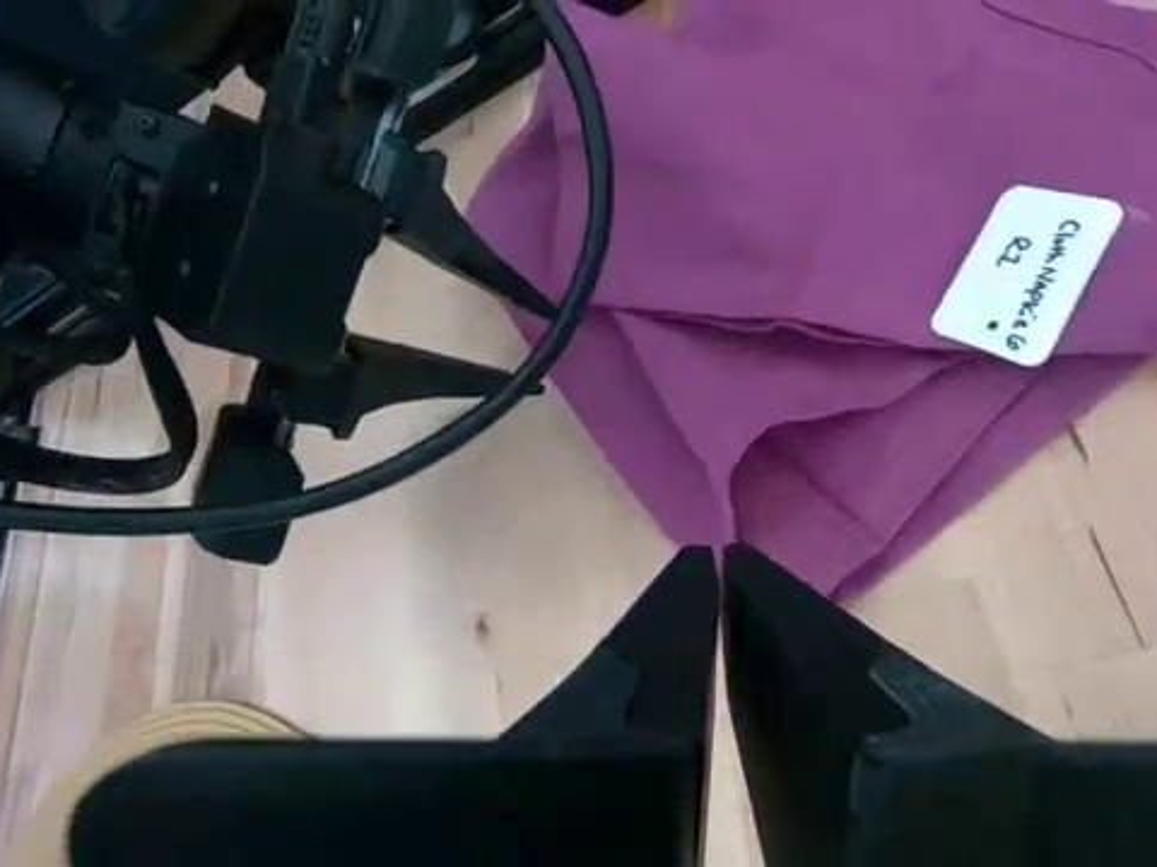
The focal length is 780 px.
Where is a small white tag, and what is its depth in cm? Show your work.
Pixel: (1032, 261)
Edge pixels: (984, 350), (1068, 193)
Apparent size = √((1068 − 984)² + (350 − 193)²) = 178 px
Actual size ≈ 5.5 cm
Depth = focal length × actual size / apparent size = 780 × 5.5 / 178 = 24.1 cm
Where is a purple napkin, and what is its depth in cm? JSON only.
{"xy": [808, 437], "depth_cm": 25.7}
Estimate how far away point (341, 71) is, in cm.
20.4
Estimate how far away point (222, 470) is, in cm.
22.8
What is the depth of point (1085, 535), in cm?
21.4
